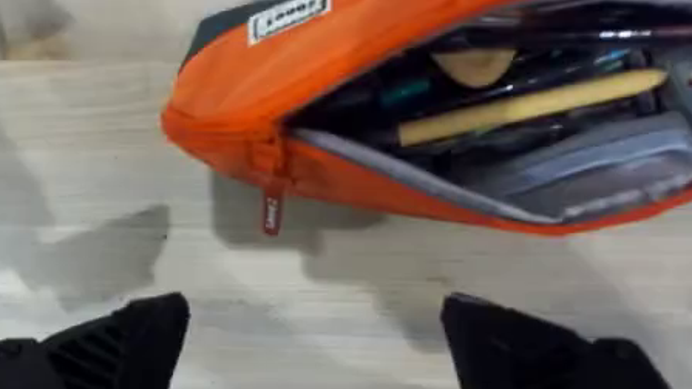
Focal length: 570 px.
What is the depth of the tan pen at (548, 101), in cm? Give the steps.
Real span ≈ 11.2 cm
Endpoints: (399, 136), (665, 75)
Span in pixels = √((665 - 399)² + (136 - 75)²) = 273 px
Depth = focal length · real span / span in pixels = 570 · 11.2 / 273 = 23.4 cm
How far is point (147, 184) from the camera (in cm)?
31.4
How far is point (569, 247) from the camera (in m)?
0.30
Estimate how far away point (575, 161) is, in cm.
23.9
